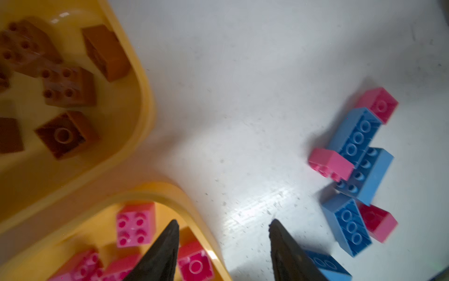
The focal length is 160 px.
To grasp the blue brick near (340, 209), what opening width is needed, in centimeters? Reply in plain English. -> Approximately 3.7 centimetres.
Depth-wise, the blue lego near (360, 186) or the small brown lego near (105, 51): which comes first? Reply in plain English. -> That would be the small brown lego.
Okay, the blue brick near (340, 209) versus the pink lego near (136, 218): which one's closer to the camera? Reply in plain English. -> I'd say the pink lego.
